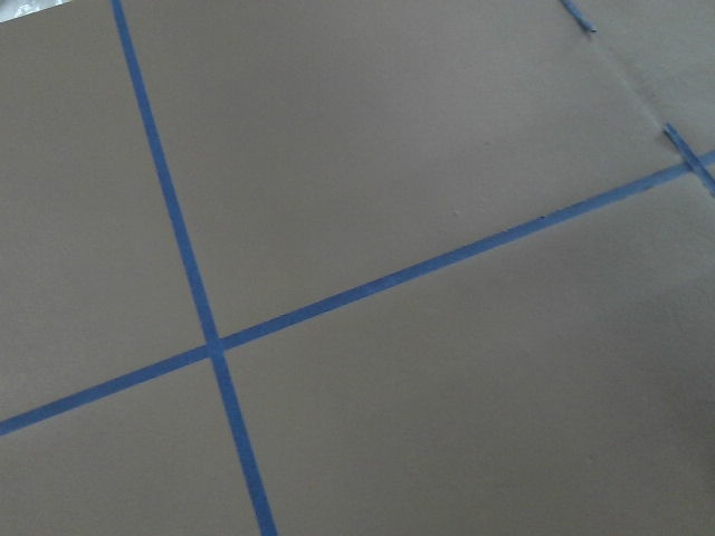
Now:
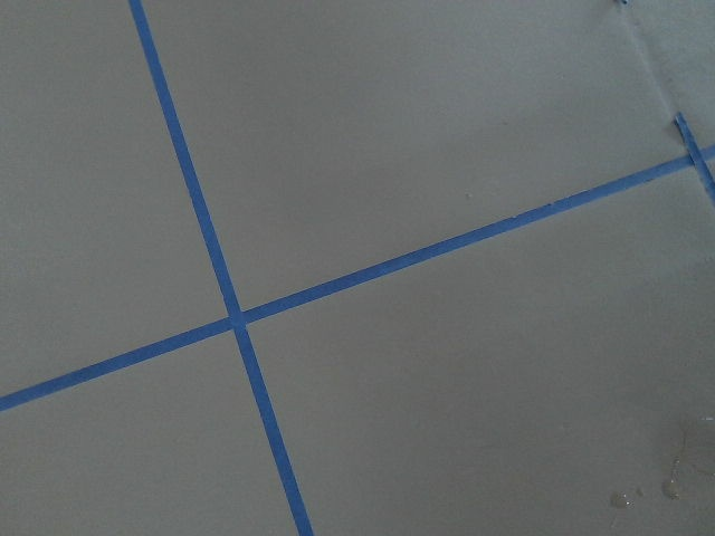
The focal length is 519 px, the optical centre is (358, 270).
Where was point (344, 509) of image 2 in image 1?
out of view
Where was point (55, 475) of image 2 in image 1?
out of view
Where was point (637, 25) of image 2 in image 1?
[611, 52]
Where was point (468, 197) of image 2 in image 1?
[456, 213]
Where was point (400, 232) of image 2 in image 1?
[386, 251]
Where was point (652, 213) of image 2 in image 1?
[656, 218]
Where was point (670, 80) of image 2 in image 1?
[653, 96]
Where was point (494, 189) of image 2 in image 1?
[482, 204]
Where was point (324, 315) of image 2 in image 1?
[307, 338]
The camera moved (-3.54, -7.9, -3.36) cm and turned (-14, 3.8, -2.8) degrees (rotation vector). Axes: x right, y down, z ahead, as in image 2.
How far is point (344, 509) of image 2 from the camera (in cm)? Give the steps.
Match in image 1: out of view, so can't triangulate
Depth ≈ 37.9 cm
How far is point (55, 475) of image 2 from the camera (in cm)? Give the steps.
Match in image 1: out of view, so can't triangulate
Depth ≈ 37.6 cm
